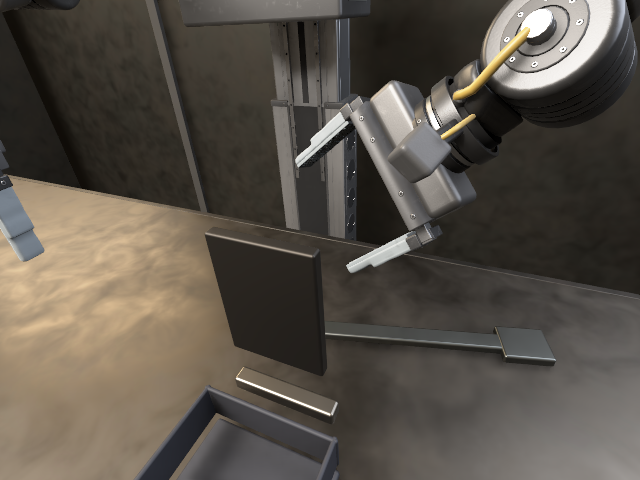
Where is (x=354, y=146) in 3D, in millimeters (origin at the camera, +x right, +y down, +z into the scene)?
(100, -271, 1022)

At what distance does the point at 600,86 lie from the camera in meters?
0.201

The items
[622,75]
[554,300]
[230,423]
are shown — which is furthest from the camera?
[554,300]

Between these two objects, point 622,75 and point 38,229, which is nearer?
point 622,75

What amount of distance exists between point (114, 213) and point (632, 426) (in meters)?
0.820

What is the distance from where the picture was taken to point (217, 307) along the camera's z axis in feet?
1.509

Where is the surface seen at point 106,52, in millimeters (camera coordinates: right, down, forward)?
(-913, -801, 1505)

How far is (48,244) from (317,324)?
61.3 cm

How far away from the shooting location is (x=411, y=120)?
0.872ft

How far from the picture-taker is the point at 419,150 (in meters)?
0.196

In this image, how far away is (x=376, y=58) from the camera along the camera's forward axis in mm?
1090

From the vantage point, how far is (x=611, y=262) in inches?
44.07

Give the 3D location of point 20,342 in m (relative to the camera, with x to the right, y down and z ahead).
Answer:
(-0.362, 0.124, 0.426)

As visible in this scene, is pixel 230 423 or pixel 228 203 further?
pixel 228 203

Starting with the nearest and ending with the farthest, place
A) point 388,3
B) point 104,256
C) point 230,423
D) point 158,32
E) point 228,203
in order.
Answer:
1. point 230,423
2. point 104,256
3. point 388,3
4. point 158,32
5. point 228,203

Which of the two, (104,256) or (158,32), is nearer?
(104,256)

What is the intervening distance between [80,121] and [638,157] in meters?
2.287

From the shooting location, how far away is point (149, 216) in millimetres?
686

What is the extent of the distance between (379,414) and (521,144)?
1.011 m

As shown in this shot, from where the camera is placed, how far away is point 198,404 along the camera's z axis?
0.284 metres

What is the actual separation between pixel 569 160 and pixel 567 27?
1031 mm

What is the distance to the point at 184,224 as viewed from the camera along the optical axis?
0.652m

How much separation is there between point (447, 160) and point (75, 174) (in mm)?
2387
